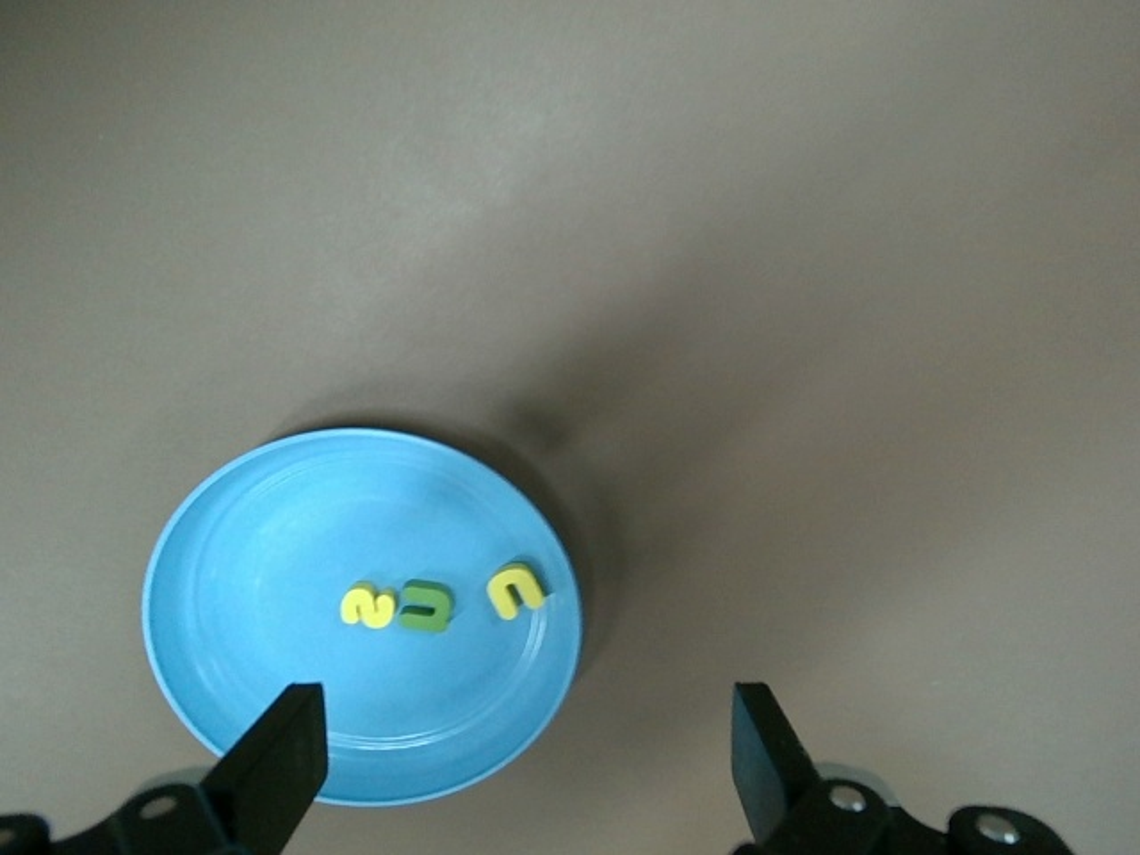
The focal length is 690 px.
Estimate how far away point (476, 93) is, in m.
0.279
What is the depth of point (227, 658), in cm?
32.7
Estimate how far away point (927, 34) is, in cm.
28.8
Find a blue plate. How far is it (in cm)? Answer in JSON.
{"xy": [230, 604], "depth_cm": 32.3}
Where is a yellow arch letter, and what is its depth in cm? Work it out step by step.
Pixel: (515, 586)
Endpoints: (492, 602), (536, 580)
Size in pixels = √((536 - 492)² + (602 - 580)²) = 49 px
Physical size ≈ 2.5 cm
Depth = focal length · physical size / size in pixels = 690 · 2.5 / 49 = 35.2 cm
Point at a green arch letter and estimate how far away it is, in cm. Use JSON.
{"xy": [424, 610], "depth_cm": 33.2}
